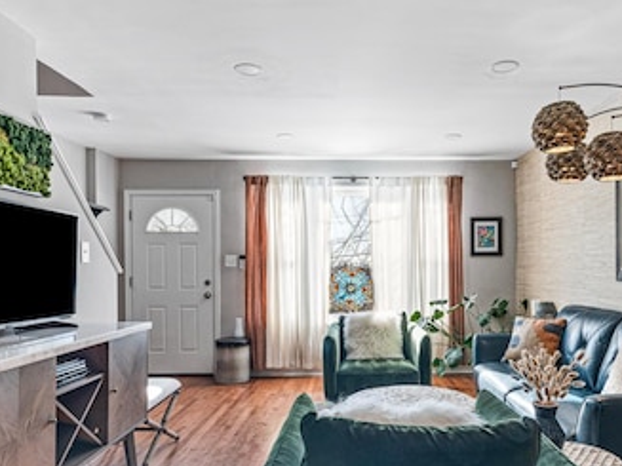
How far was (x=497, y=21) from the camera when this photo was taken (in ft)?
9.15

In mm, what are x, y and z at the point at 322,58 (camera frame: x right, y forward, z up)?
(86, 3336, 1007)

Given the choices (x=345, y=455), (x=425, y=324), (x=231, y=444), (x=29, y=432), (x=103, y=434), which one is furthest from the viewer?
(x=425, y=324)

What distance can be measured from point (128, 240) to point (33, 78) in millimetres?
3298

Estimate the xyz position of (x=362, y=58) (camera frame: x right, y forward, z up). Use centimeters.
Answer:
(32, 331, 101)

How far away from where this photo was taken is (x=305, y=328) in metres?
6.02

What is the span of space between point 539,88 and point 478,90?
16.2 inches

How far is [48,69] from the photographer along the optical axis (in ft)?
12.6

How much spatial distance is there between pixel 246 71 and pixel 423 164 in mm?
3067

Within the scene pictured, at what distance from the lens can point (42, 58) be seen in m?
3.51

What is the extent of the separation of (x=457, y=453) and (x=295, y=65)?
2676 mm

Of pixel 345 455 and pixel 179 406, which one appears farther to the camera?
pixel 179 406

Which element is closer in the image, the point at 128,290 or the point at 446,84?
the point at 446,84

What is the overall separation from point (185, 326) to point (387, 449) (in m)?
5.08

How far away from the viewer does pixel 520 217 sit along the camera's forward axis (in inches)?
230

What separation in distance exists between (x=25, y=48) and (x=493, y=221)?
15.0 feet

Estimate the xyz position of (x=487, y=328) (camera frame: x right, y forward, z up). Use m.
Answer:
(1.93, 5.77, -1.04)

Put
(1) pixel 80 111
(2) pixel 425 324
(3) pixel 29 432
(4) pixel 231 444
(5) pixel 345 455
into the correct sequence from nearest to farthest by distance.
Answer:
(5) pixel 345 455
(3) pixel 29 432
(4) pixel 231 444
(1) pixel 80 111
(2) pixel 425 324

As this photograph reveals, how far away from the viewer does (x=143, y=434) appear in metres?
3.98

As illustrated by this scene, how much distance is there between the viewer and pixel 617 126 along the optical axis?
3794 millimetres

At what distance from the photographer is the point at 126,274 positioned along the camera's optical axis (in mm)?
6286

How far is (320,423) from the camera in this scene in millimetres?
1408
